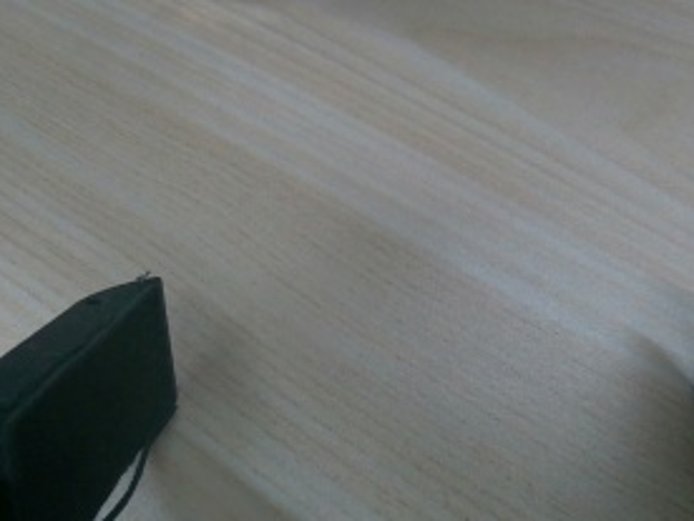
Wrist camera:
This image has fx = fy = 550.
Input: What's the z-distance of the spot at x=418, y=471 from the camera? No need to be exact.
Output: 4 in or so.
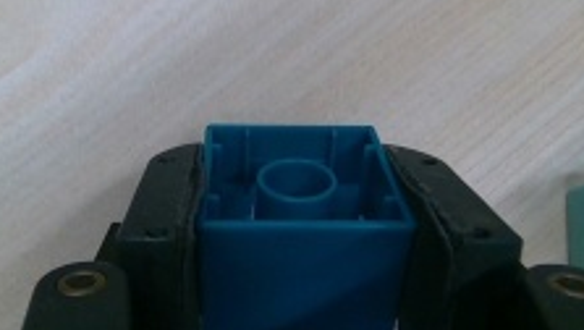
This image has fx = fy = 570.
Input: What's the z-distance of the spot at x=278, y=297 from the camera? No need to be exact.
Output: 3 in or so.
